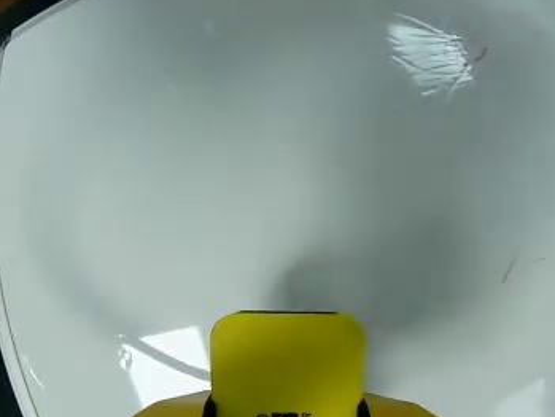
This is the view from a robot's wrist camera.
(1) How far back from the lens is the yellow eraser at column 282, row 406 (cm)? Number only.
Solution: 8.5
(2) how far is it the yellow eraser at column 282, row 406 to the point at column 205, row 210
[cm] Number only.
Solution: 11.7
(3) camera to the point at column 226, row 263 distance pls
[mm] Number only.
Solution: 174
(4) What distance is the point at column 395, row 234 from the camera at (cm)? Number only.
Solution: 17.6
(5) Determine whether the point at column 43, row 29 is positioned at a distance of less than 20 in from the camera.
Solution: Yes.
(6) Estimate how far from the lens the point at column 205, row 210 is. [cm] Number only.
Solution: 18.0
